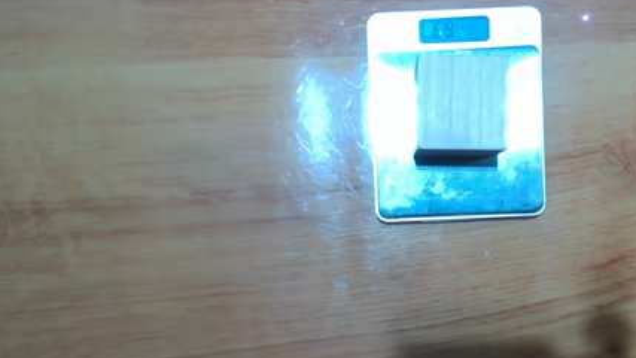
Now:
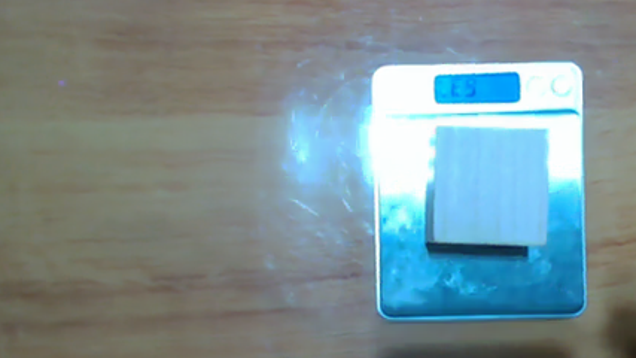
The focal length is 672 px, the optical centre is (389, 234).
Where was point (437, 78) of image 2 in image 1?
[421, 22]
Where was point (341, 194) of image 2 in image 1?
[344, 120]
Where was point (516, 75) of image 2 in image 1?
[486, 18]
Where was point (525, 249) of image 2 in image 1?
[494, 161]
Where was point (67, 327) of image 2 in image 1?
[123, 234]
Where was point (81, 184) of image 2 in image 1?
[130, 117]
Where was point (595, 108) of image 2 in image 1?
[552, 44]
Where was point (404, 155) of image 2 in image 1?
[395, 86]
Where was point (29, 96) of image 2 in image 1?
[85, 44]
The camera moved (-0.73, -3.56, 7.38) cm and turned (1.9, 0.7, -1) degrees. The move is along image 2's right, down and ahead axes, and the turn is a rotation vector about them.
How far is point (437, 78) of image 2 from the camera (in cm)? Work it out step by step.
Same point in image 1: (421, 22)
Lens distortion: small
Without the rotation = (421, 22) rotated by (-1.9, -0.7, 1) degrees = (416, 47)
Shift in y = 47 - 78 = -31 px
Pixels from centre = 47 - 234 = -187 px
Depth = (focal length · move down - pixels from centre · move ahead) / shift = (672 · (-3.56) - (-187) · 7.38) / (-31) = (-2392.32 - (-1380.06)) / (-31) = -1012.26 / (-31) = 32.7 cm
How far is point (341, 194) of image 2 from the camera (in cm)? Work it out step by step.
Same point in image 1: (344, 120)
Lens distortion: small
Without the rotation = (344, 120) rotated by (-1.9, -0.7, 1) degrees = (338, 142)
Shift in y = 142 - 194 = -52 px
Pixels from centre = 142 - 234 = -92 px
Depth = (focal length · move down - pixels from centre · move ahead) / shift = (672 · (-3.56) - (-92) · 7.38) / (-52) = (-2392.32 - (-678.96)) / (-52) = -1713.36 / (-52) = 32.9 cm
